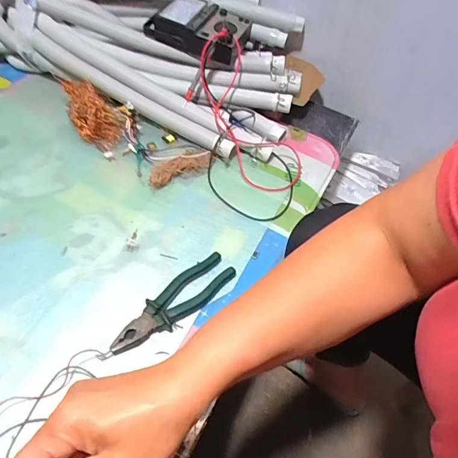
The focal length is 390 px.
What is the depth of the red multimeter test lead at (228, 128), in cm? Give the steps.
Edge pixels: (207, 40), (286, 190)
Actual size across the view ≈ 30.8 cm
Size in the image = √((286 - 207)² + (190 - 40)²) = 170 px
Distance = focal length × actual size / size in the image = 390 × 30.8 / 170 = 70.7 cm
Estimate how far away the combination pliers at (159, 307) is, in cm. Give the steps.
Edge pixels: (114, 355), (230, 266)
Actual size across the view ≈ 20.1 cm
Size in the image = √((230 - 114)² + (355 - 266)²) = 146 px
Distance = focal length × actual size / size in the image = 390 × 20.1 / 146 = 53.7 cm
